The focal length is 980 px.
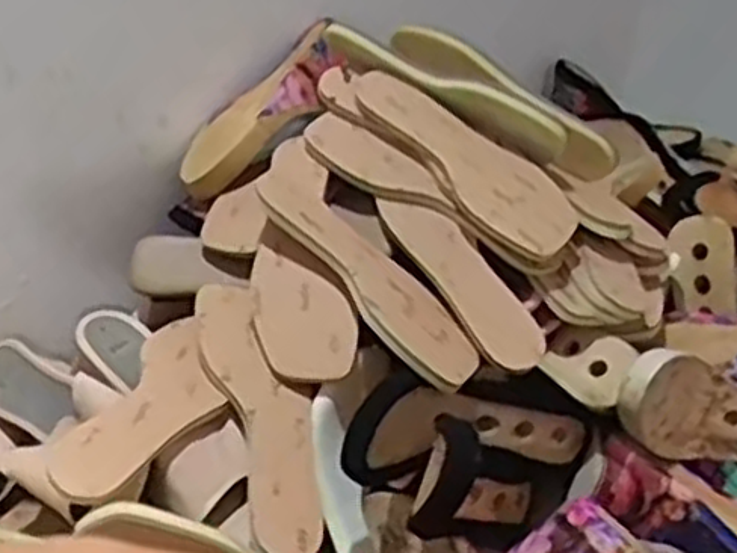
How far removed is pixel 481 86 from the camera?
2.836 ft

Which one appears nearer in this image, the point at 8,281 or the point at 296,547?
the point at 296,547

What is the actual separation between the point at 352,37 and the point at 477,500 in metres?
0.43

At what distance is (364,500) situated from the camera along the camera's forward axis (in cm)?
78.4

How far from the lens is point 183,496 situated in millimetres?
695

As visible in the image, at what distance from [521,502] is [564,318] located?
15.3 centimetres

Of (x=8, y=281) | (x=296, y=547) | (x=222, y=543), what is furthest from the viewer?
(x=8, y=281)

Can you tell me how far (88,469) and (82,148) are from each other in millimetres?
329

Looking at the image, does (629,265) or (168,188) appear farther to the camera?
(168,188)

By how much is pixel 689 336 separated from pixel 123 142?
540mm

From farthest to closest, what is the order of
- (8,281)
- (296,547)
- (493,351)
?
(8,281) > (493,351) > (296,547)

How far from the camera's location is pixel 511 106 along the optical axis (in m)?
0.85

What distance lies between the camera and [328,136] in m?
0.87

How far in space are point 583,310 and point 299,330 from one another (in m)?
0.23

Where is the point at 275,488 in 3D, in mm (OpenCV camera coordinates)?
(-67, 152, 707)

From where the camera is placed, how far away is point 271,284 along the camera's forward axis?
2.600 feet

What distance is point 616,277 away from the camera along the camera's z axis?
805mm

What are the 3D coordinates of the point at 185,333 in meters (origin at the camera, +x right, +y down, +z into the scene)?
(-0.145, 0.045, 0.777)

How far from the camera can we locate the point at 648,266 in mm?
860

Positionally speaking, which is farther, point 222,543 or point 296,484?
point 296,484

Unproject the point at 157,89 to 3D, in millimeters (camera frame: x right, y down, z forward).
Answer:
(-188, -166, 878)

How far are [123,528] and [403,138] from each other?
41.9cm

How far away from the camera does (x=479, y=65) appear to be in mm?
882
